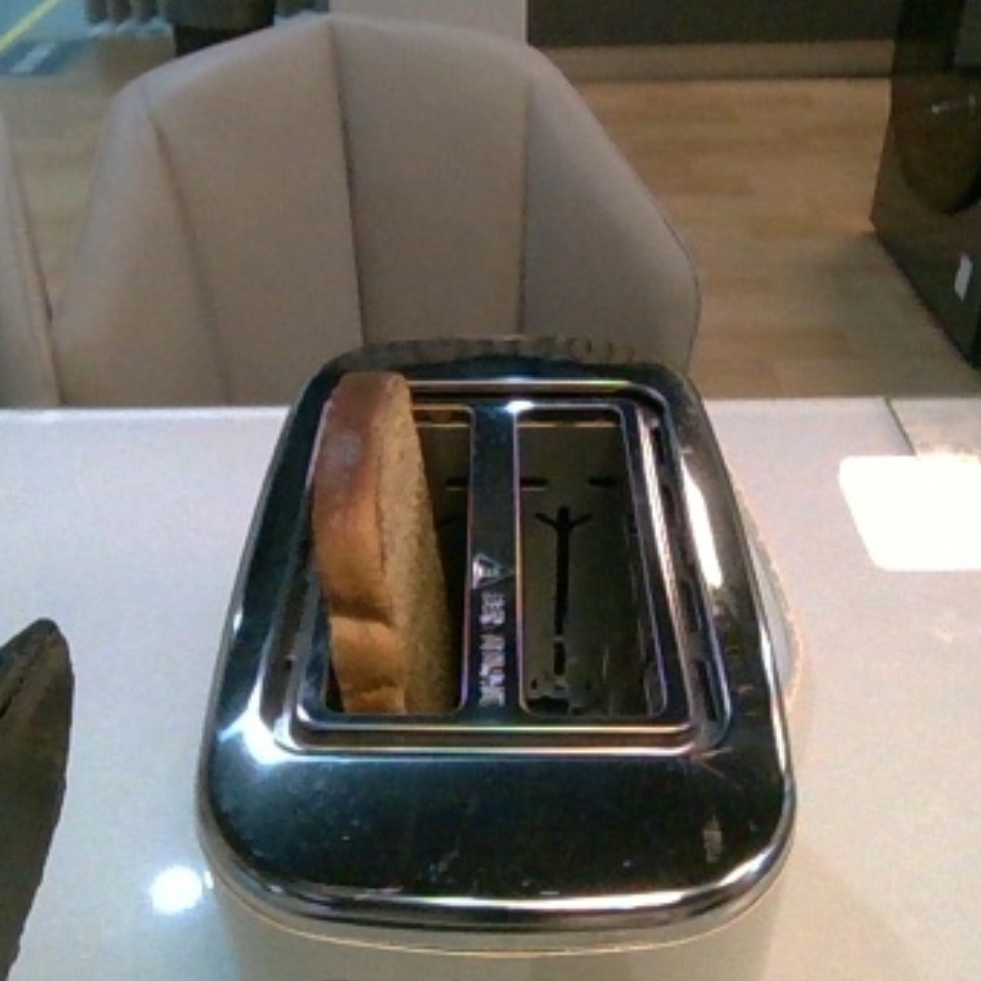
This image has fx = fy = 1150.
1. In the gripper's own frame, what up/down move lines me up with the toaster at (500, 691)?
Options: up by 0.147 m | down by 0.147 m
down by 0.147 m
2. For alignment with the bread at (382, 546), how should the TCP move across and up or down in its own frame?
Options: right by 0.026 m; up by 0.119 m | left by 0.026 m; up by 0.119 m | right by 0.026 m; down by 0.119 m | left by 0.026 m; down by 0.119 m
left by 0.026 m; down by 0.119 m
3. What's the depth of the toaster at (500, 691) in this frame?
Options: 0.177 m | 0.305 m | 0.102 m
0.305 m
